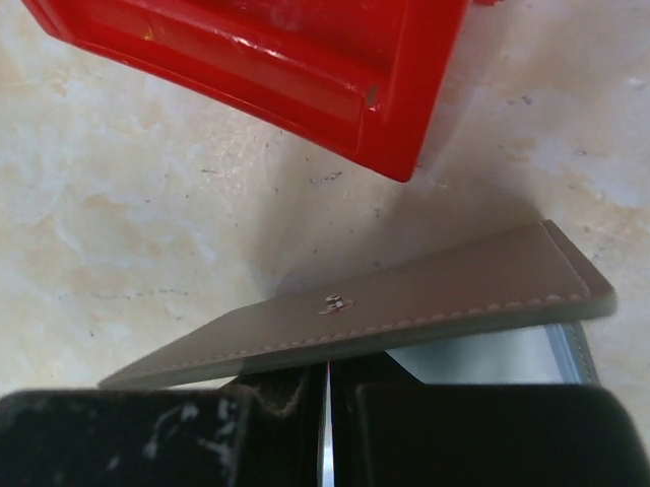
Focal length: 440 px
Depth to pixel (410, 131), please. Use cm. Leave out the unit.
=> 9.5
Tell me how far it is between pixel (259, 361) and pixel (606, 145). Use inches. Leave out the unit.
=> 4.5
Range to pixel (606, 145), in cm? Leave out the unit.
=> 12.3
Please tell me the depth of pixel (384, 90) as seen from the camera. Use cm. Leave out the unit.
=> 9.3
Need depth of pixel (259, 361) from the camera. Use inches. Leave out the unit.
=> 3.4
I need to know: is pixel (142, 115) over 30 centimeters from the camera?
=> No.
